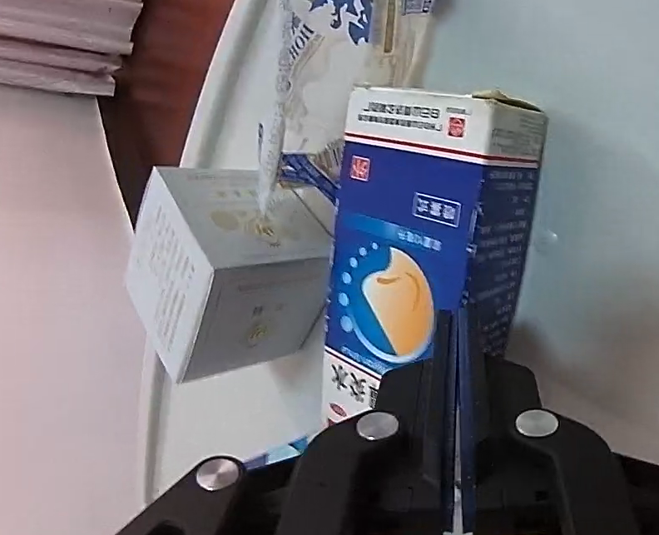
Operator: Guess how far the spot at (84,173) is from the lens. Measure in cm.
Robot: 128.9 centimetres
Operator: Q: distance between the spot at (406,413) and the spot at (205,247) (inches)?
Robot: 4.0 inches
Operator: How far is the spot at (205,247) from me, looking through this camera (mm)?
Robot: 167 millimetres
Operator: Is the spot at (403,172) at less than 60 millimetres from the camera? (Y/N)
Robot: N
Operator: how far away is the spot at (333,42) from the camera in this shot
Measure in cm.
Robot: 15.4 centimetres
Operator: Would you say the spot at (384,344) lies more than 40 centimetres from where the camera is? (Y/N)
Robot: N
